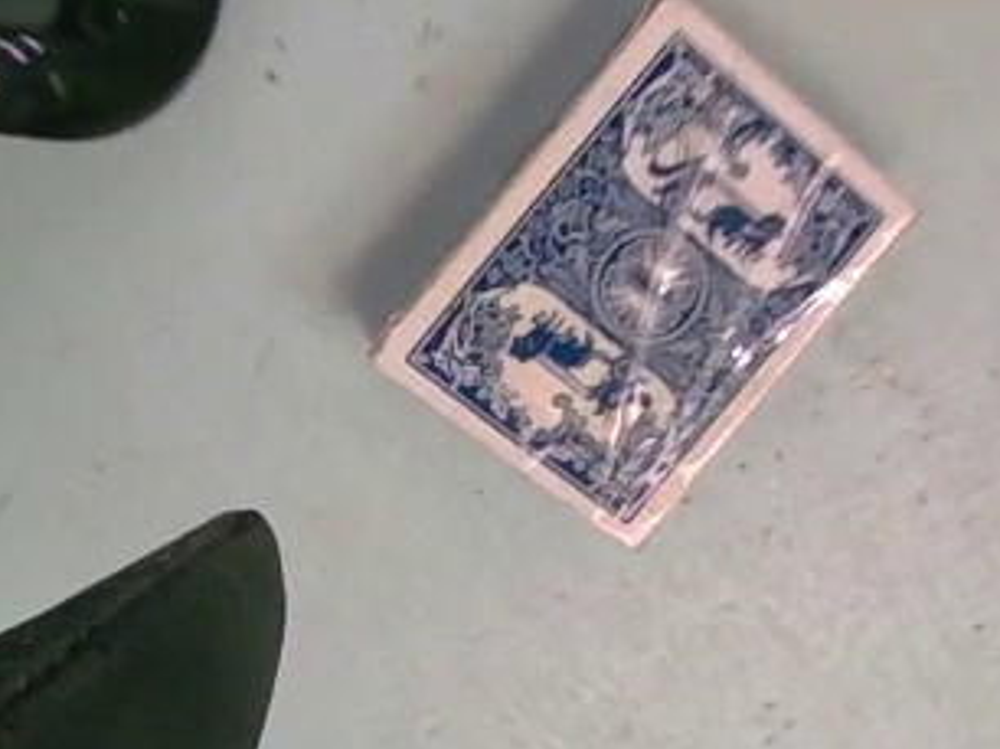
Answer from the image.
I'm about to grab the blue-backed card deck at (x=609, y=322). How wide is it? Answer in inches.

I'd put it at 3.5 in.

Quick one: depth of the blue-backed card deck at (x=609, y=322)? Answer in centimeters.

Roughly 27.0 cm.

